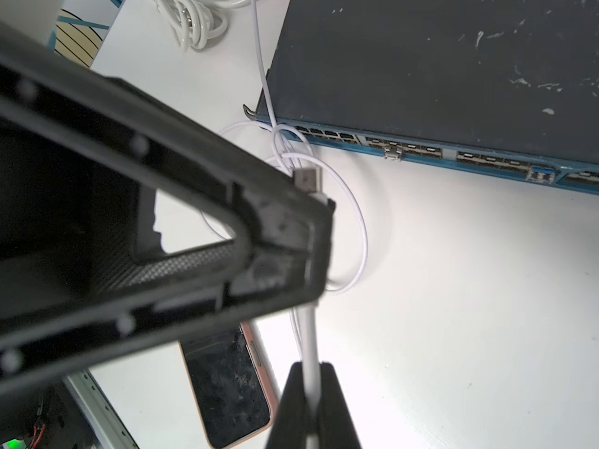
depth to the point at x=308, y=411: 7.8 cm
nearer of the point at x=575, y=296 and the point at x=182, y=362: the point at x=575, y=296
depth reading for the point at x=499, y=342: 21.5 cm
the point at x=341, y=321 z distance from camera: 26.3 cm
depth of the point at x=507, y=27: 19.7 cm
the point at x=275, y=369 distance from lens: 28.2 cm
